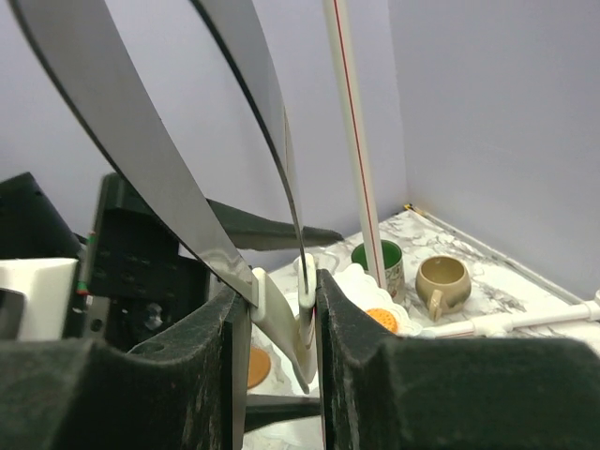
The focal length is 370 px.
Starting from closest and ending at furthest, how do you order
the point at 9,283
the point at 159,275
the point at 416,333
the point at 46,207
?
the point at 9,283, the point at 159,275, the point at 46,207, the point at 416,333

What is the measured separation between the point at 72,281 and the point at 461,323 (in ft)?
2.120

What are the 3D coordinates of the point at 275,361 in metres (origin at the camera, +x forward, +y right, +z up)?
(0.716, -0.054, -0.261)

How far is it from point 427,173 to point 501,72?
342 mm

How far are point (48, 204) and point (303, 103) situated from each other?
0.693 m

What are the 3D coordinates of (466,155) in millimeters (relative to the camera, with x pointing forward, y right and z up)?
(811, 363, 161)

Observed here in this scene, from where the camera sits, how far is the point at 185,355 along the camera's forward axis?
6.8 cm

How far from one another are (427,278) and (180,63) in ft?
2.103

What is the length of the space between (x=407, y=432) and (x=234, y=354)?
6.5 centimetres

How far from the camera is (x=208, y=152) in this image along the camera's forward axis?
0.803 meters

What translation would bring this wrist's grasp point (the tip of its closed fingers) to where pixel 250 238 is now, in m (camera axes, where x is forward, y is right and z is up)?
(0.054, -0.023, 0.013)

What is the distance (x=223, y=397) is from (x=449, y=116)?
0.858 m

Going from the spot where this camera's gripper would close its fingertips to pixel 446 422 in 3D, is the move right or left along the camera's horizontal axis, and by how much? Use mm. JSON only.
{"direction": "right", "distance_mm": 17}

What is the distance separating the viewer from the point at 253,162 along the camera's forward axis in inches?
33.68

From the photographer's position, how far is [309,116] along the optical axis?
2.842 ft

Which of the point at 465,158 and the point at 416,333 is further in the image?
the point at 465,158

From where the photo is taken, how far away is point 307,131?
87.9 centimetres

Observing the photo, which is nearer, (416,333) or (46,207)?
(46,207)

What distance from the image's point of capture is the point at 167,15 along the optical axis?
2.194 feet

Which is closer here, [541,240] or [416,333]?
[416,333]

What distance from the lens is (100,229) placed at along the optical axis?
179 millimetres

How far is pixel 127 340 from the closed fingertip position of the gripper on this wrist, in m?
0.105

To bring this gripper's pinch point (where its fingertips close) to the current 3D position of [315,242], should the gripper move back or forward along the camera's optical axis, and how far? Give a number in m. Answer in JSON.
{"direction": "forward", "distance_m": 0.060}

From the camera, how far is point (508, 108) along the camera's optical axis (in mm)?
668

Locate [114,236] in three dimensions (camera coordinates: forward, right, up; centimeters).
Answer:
(18.4, -9.5, -0.5)

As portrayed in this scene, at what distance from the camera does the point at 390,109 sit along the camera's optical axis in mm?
953

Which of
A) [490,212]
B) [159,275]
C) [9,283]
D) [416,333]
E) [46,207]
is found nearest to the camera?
[9,283]
